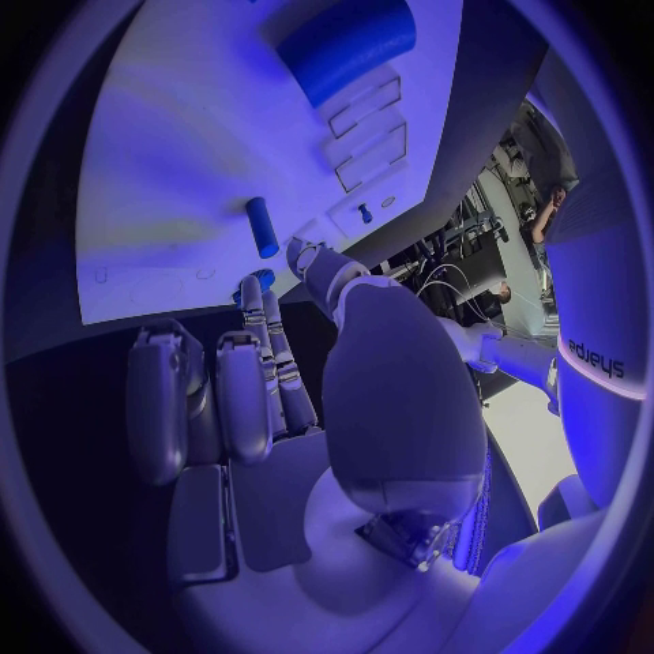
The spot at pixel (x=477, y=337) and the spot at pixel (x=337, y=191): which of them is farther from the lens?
The spot at pixel (x=477, y=337)
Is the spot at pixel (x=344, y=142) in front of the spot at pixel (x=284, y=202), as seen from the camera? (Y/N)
Y
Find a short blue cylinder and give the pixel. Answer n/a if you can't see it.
(x=262, y=226)
